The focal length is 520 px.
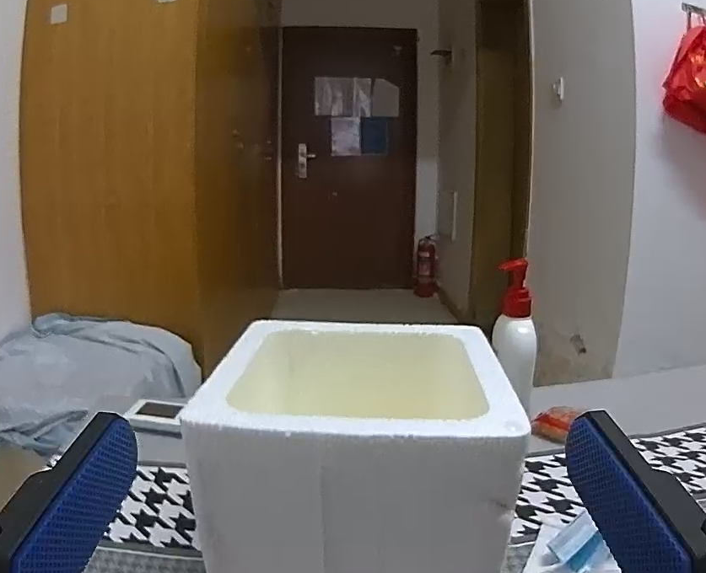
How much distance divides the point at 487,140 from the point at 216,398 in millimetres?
2803

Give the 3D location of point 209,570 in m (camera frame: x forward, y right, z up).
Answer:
(0.271, -0.085, -0.172)

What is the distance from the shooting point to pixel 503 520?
25.1 centimetres

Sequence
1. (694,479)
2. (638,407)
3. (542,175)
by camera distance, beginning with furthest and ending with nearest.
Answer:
(542,175), (638,407), (694,479)

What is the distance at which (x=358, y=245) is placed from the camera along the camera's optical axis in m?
4.024

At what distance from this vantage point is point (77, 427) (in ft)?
3.278

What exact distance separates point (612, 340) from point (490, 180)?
61.89 inches

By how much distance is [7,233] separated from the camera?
1286 mm

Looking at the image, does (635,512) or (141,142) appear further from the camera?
(141,142)

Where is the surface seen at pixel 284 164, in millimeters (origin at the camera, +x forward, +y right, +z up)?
(3845, -519, 922)

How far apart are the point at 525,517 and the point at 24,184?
5.186ft

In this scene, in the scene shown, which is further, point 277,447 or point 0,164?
point 0,164

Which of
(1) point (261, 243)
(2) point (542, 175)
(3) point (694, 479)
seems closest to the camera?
(3) point (694, 479)

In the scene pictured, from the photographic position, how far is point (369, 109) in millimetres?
3777

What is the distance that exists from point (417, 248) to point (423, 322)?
2.621 feet

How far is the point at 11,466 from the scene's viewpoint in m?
0.991

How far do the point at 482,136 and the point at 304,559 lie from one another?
2.826 meters

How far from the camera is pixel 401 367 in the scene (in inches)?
15.56

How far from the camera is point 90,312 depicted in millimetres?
1461

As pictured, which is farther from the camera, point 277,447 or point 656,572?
point 277,447

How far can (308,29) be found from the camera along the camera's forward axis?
141.70 inches

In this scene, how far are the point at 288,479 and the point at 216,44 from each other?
1.622 meters

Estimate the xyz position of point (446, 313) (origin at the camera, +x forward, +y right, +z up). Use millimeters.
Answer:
(3516, 640, -190)
